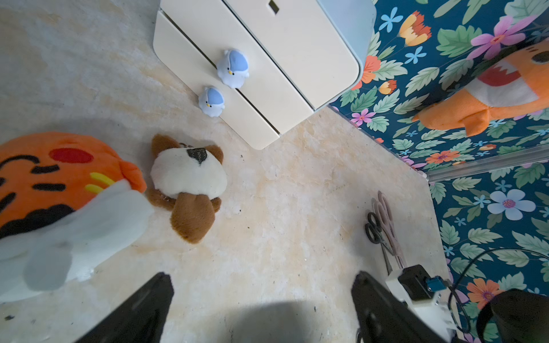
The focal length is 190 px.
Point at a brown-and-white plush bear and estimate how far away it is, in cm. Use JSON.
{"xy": [187, 173], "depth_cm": 18.1}
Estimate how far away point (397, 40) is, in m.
0.339
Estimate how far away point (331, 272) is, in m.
0.309
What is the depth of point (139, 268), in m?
0.173
